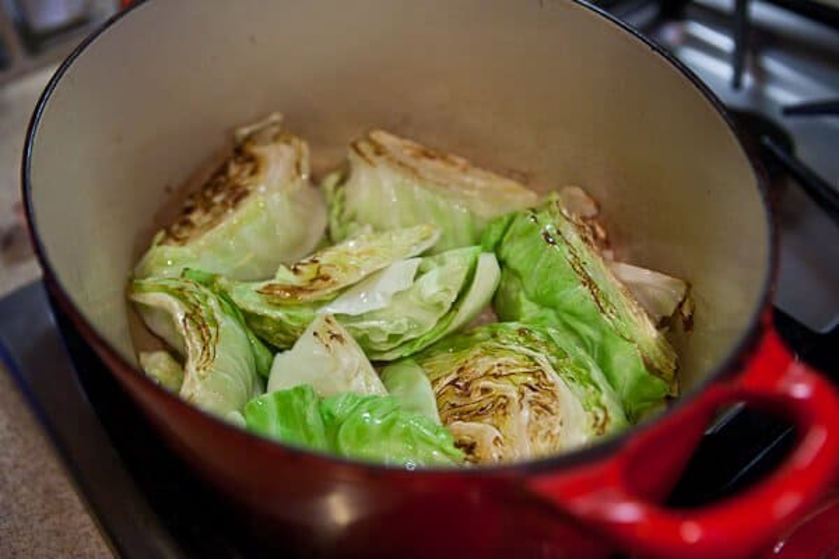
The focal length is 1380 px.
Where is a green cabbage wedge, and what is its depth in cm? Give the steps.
Location: (579, 302)
Opposite edges: (501, 218), (669, 394)
Span in pixels = sqrt((669 - 501)**2 + (394 - 218)**2) = 243 px
Physical span ~ 8.5 cm
Depth = focal length * physical span / span in pixels = 1380 * 8.5 / 243 = 48.3 cm
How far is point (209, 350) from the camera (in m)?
0.467
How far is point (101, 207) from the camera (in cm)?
49.6
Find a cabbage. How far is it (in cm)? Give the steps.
Location: (518, 393)
Opposite edges: (389, 368), (624, 415)
Span in pixels = sqrt((624 - 389)**2 + (415 - 368)**2) = 240 px
Physical span ~ 8.0 cm
Depth = focal length * physical span / span in pixels = 1380 * 8.0 / 240 = 46.0 cm
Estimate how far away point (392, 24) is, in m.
0.533
